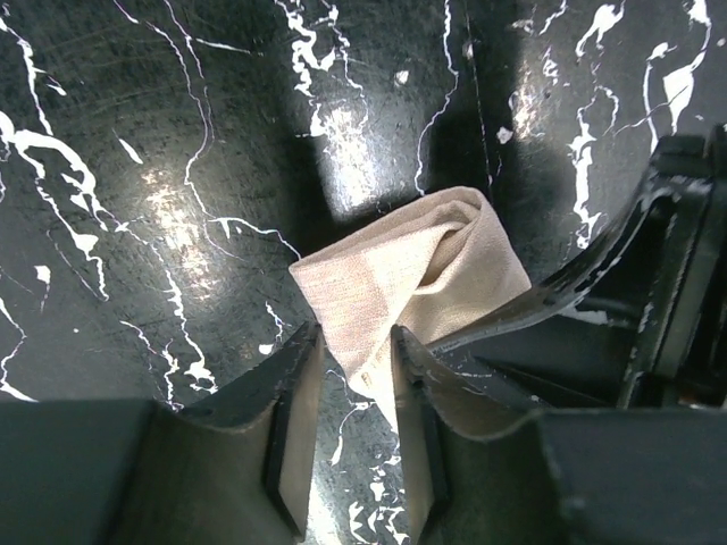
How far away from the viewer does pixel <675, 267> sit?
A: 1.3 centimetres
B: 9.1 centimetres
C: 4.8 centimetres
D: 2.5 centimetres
B: 9.1 centimetres
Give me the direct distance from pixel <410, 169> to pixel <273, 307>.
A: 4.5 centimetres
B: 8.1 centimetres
B: 8.1 centimetres
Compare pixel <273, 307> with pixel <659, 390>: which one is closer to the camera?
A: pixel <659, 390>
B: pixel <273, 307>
A: pixel <659, 390>
